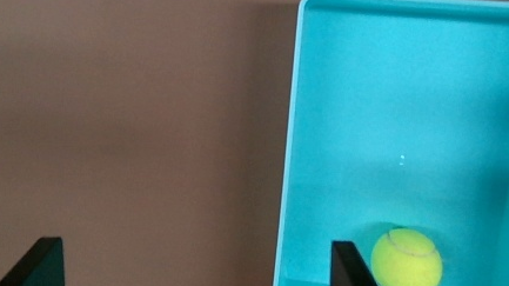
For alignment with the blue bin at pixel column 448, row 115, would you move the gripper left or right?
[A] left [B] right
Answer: B
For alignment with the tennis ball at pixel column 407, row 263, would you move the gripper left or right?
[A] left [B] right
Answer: B
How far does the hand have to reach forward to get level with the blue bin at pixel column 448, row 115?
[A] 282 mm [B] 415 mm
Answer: A
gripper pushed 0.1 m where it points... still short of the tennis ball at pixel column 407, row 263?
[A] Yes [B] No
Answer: A
